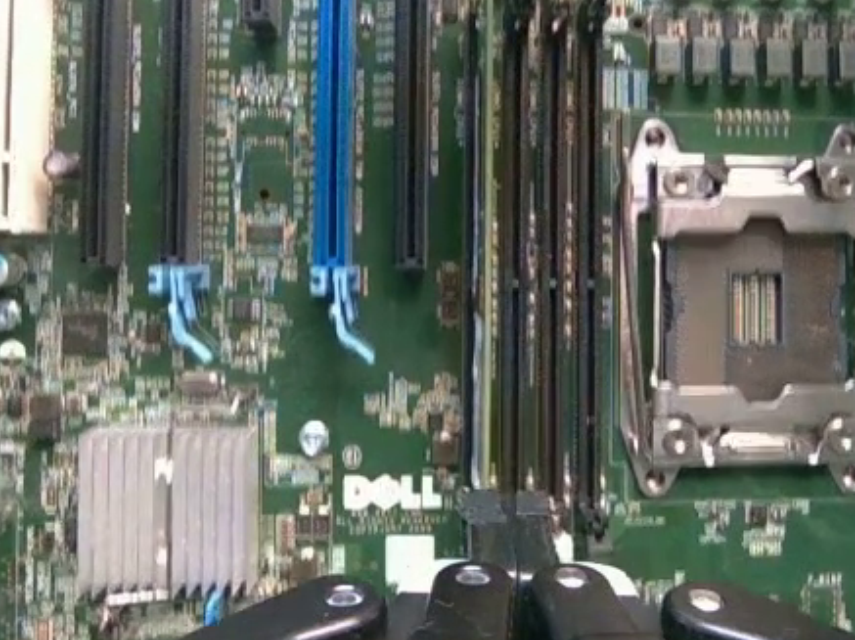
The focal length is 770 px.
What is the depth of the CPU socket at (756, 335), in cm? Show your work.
Actual size: about 8.5 cm
Opposite edges: (753, 155), (759, 464)
Size in pixels = sqrt((759 - 753)^2 + (464 - 155)^2) = 309 px
Depth = focal length * actual size / size in pixels = 770 * 8.5 / 309 = 21.2 cm
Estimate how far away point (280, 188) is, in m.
0.21
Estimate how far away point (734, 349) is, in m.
0.21
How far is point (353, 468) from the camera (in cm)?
21.0
